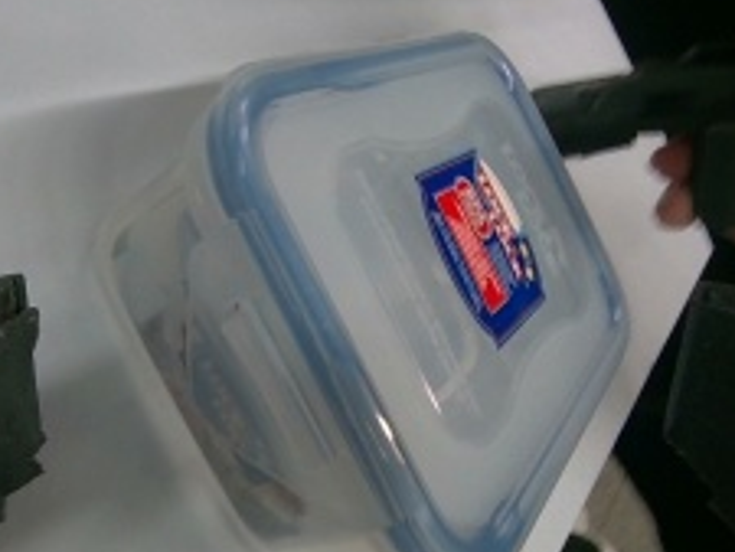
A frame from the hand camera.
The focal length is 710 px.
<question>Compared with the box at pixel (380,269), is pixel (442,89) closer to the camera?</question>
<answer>no</answer>
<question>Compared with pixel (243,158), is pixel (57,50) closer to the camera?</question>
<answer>no</answer>
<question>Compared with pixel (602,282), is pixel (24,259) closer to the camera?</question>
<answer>yes</answer>
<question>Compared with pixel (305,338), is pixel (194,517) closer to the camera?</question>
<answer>no</answer>
